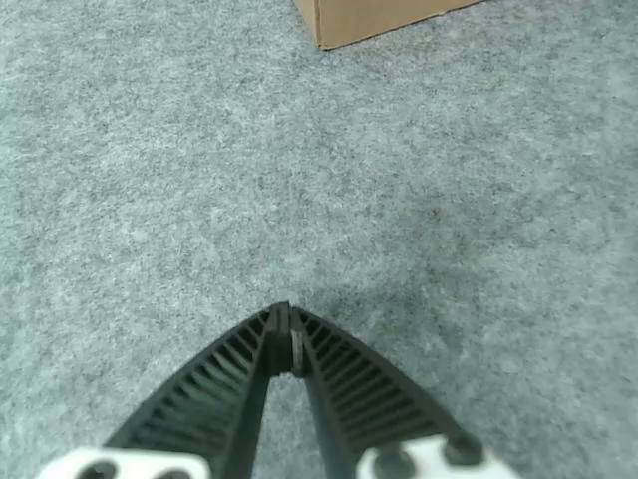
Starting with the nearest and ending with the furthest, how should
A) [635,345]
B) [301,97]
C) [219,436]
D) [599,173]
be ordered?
[219,436] < [635,345] < [599,173] < [301,97]

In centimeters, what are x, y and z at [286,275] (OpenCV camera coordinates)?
(-1.2, 1.4, 17.7)

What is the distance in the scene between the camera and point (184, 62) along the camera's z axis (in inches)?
9.10

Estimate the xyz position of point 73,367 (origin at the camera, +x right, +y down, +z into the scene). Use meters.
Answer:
(-0.090, 0.047, 0.167)

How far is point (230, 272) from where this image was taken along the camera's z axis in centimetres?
17.9

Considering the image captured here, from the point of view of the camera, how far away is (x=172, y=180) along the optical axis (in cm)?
20.0

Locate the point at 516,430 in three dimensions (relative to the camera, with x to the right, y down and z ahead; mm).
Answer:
(66, 63, 150)

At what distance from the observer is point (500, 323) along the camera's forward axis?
0.165m

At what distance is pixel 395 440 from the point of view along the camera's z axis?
7.8 centimetres

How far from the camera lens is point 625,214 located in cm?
18.1

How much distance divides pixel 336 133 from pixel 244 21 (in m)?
0.091

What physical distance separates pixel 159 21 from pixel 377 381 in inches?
9.20

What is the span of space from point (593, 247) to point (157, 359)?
172 millimetres

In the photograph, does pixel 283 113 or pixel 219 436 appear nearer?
pixel 219 436

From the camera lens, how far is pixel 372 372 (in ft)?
0.323

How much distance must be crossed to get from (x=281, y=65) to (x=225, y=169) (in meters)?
0.066

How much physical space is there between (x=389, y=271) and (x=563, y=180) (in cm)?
8.5

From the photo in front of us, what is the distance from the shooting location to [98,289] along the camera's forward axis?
0.588ft

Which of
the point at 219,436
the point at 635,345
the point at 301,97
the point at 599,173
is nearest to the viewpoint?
the point at 219,436

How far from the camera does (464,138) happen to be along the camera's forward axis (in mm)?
201

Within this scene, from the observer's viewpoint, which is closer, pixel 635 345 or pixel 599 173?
pixel 635 345

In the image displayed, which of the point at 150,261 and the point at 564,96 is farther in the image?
the point at 564,96

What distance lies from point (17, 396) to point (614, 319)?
219 mm
